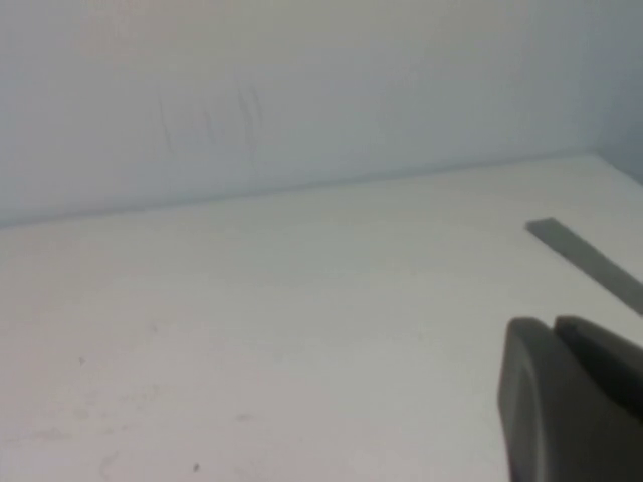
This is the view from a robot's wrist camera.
> Depth check: is the grey flat strip at [589, 261] in front of the surface at [454, 68] from the camera's point of view?
Yes
> Depth check: is the surface at [625, 428] in front of the surface at [432, 458] from the camera's point of view?
Yes
> Depth check: is the surface at [146, 142] in front of the surface at [157, 362] from the camera's point of view?
No
> Depth check: is the surface at [173, 20] in front of the surface at [453, 449] from the camera's point of view?
No
> From the surface at [625, 428], how far is the grey flat strip at [589, 261]? A rough figure will do. Reply in plain English.
roughly 53 cm
> In the actual world, the surface at [157, 362] is how far from the surface at [454, 68]? A rough figure will do. Reply in plain English.
About 48 cm, straight-line.
> Now find how far the surface at [173, 20] is from the surface at [453, 449]. A rough figure will do. Reply in plain English.
Close to 50 cm.
